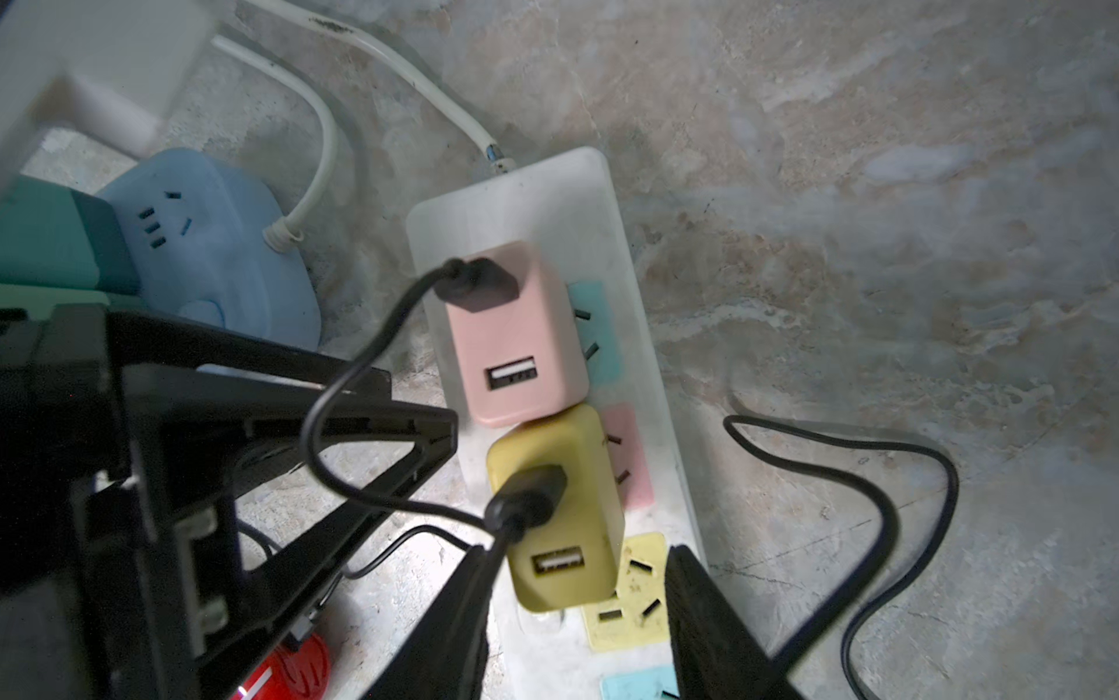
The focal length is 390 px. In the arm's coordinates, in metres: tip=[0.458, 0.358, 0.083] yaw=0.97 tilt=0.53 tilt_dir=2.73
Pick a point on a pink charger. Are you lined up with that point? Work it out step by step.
Pink charger: at (515, 340)
Going straight down, the gripper lands at: (571, 569)
Error right in the picture ≈ -0.013 m
Error up in the picture ≈ 0.052 m
Picture right, in the arm's axes = (cos(yaw), sin(yaw)) = (cos(0.97), sin(0.97)) = (0.565, 0.825)
Picture up, in the arm's axes = (-sin(yaw), cos(yaw)) = (-0.825, 0.565)
Move = error right * picture right + error up * picture up = -0.013 * (0.565, 0.825) + 0.052 * (-0.825, 0.565) = (-0.050, 0.019) m
Goal = tip + move = (0.458, 0.358) + (-0.050, 0.019) = (0.408, 0.377) m
Length of the move = sqrt((-0.050)^2 + 0.019^2) = 0.053 m
Lined up (within 0.02 m)? 0.053 >= 0.02, so no
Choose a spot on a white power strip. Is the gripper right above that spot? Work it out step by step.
White power strip: at (545, 199)
Going straight down, the gripper lands at: (571, 569)
Error right in the picture ≈ -0.013 m
Error up in the picture ≈ 0.102 m
Picture right, in the arm's axes = (cos(yaw), sin(yaw)) = (cos(0.97), sin(0.97)) = (0.565, 0.825)
Picture up, in the arm's axes = (-sin(yaw), cos(yaw)) = (-0.825, 0.565)
Move = error right * picture right + error up * picture up = -0.013 * (0.565, 0.825) + 0.102 * (-0.825, 0.565) = (-0.091, 0.047) m
Goal = tip + move = (0.458, 0.358) + (-0.091, 0.047) = (0.367, 0.405) m
Length of the move = sqrt((-0.091)^2 + 0.047^2) = 0.102 m
Lined up (within 0.02 m)? 0.102 >= 0.02, so no
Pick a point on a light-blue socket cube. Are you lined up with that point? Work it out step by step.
Light-blue socket cube: at (211, 243)
Going straight down, the gripper lands at: (571, 569)
Error right in the picture ≈ -0.148 m
Error up in the picture ≈ 0.091 m
Picture right, in the arm's axes = (cos(yaw), sin(yaw)) = (cos(0.97), sin(0.97)) = (0.565, 0.825)
Picture up, in the arm's axes = (-sin(yaw), cos(yaw)) = (-0.825, 0.565)
Move = error right * picture right + error up * picture up = -0.148 * (0.565, 0.825) + 0.091 * (-0.825, 0.565) = (-0.159, -0.071) m
Goal = tip + move = (0.458, 0.358) + (-0.159, -0.071) = (0.299, 0.287) m
Length of the move = sqrt((-0.159)^2 + (-0.071)^2) = 0.174 m
Lined up (within 0.02 m)? 0.174 >= 0.02, so no
